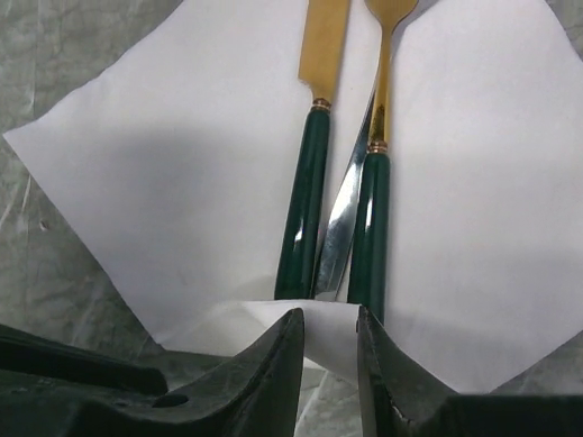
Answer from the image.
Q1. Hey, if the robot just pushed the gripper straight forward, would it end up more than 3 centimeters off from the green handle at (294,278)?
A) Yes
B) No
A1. B

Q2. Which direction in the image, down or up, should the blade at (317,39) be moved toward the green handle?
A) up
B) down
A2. B

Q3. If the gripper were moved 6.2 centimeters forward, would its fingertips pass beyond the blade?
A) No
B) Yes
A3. A

